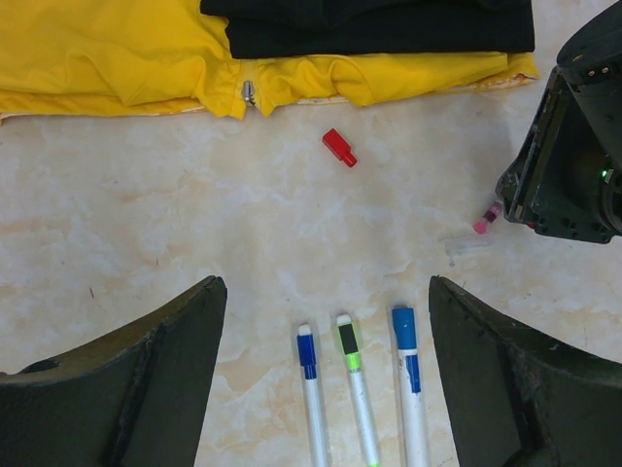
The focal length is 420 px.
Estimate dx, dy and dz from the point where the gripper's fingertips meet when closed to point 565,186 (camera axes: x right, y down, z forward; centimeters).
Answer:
(14.2, -4.7, 8.8)

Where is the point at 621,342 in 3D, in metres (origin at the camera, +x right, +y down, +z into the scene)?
(0.251, 0.088, 0.326)

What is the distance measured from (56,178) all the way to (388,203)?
10.92 inches

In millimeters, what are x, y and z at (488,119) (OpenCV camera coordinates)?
(156, -100, 361)

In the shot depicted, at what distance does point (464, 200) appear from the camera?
34.9 centimetres

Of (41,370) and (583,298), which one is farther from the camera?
(583,298)

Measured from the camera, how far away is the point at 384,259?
341 mm

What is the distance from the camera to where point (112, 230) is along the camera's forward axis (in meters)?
0.35

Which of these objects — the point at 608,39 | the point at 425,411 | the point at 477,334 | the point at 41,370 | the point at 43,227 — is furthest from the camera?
the point at 43,227

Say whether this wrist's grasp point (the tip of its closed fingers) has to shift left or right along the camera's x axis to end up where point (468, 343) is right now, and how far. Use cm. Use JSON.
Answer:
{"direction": "right", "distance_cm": 3.5}

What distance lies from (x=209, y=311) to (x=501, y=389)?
84 millimetres

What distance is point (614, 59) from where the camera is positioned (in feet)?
0.42

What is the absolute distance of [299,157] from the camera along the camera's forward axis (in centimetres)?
35.7

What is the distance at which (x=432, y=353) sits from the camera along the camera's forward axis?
1.075 ft

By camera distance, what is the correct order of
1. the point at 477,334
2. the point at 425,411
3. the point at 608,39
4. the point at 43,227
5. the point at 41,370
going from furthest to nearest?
the point at 43,227
the point at 425,411
the point at 608,39
the point at 477,334
the point at 41,370

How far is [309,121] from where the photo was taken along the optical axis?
0.36 m

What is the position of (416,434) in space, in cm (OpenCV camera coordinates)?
(7.8, 14.9, 30.7)

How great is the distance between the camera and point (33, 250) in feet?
1.13

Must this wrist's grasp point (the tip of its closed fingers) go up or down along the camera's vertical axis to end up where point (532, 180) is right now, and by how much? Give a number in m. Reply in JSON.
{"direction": "up", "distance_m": 0.052}

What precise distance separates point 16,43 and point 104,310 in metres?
0.23

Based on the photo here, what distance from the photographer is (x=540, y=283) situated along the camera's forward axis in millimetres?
335

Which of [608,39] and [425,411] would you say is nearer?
[608,39]

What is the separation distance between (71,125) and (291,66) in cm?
19.5

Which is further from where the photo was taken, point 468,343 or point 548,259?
point 548,259

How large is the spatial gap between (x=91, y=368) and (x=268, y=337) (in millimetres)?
265

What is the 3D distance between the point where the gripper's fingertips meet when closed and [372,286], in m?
0.19

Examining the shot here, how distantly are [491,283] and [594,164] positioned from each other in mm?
146
